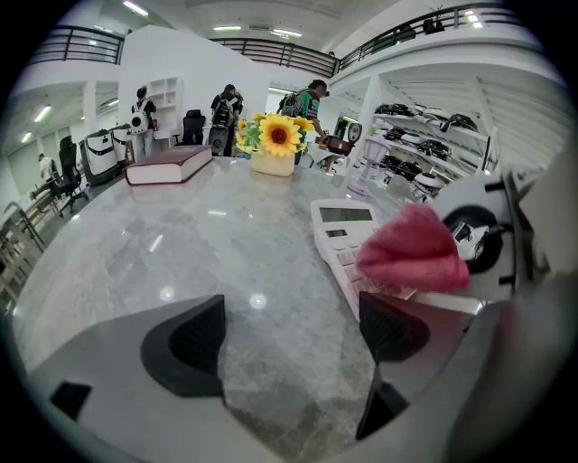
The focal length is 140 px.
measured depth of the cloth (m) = 0.08
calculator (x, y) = [342, 237]
